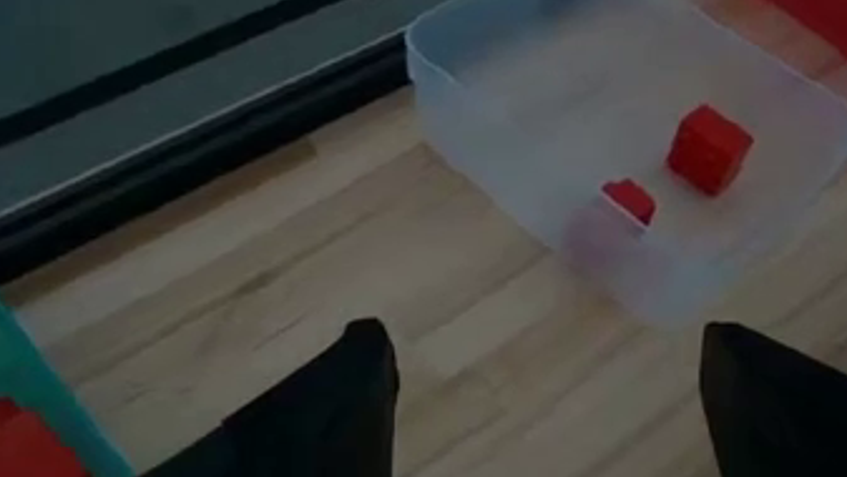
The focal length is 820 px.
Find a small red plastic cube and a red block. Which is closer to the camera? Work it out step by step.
Small red plastic cube: at (21, 475), depth ≈ 27.5 cm
Red block: at (710, 149), depth ≈ 39.2 cm
Comparison: 27.5 < 39.2
Answer: small red plastic cube
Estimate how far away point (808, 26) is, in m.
0.497
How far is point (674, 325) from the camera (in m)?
0.366
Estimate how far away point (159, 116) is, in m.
1.548
